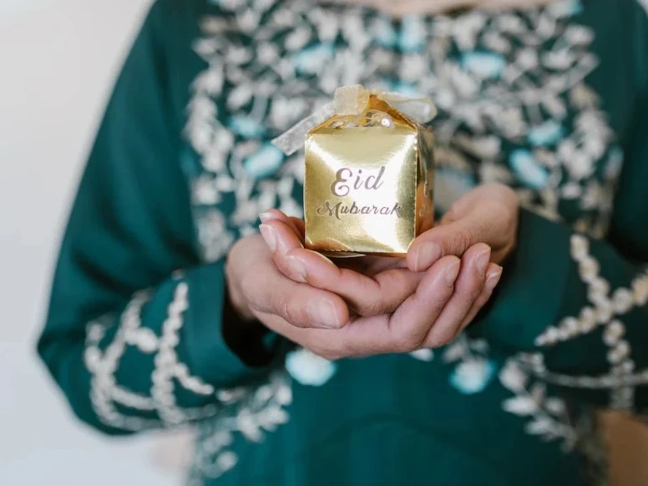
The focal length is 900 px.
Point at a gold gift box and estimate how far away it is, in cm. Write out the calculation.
Pixel: (367, 183)
Endpoints: (349, 255), (387, 104)
Apparent size = sqrt((387 - 349)^2 + (255 - 104)^2) = 156 px
Actual size ≈ 6.8 cm
Distance = focal length * actual size / apparent size = 900 * 6.8 / 156 = 39.2 cm
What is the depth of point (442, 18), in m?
0.561
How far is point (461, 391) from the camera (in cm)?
50.1
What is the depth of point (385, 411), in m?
0.487
